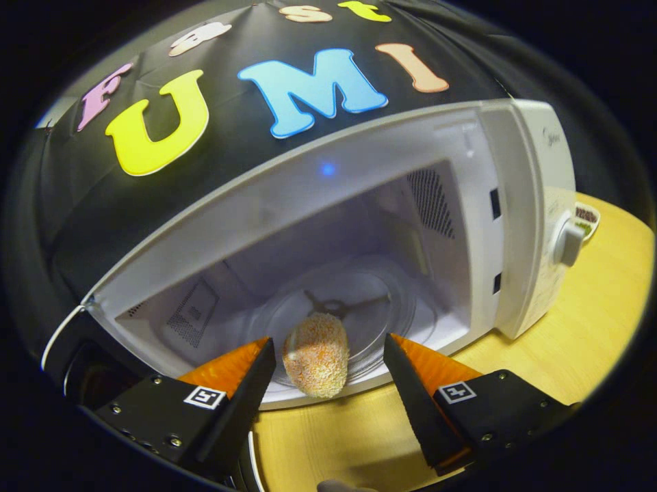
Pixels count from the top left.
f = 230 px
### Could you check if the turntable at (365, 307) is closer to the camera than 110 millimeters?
no

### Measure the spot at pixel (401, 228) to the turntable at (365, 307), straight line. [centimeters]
Roughly 11.4 centimeters in a straight line.

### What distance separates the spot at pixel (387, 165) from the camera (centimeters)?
9.1 centimeters.

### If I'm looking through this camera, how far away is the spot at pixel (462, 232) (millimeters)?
Maybe 126 millimeters.

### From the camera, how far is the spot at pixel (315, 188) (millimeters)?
90 millimeters from the camera.

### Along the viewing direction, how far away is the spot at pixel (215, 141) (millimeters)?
Roughly 423 millimeters.

